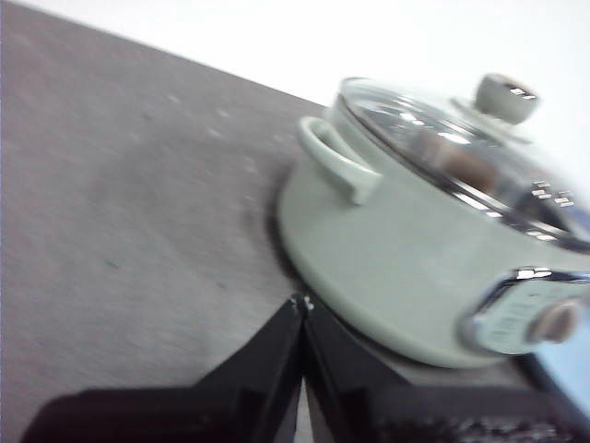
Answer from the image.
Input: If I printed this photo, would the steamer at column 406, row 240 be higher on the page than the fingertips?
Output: Yes.
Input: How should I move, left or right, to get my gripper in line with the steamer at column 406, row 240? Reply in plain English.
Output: To line up with the steamer at column 406, row 240, the gripper must shift right.
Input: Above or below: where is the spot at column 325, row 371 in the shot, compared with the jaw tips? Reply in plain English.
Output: In the shot, the spot at column 325, row 371 is below the jaw tips.
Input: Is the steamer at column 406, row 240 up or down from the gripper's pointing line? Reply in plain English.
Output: To aim directly at the steamer at column 406, row 240, the end effector must shift, in its own frame, down.
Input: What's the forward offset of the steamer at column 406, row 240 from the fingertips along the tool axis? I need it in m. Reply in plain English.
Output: The remaining forward travel before the fingers are even with the steamer at column 406, row 240 is 0.123 meters.
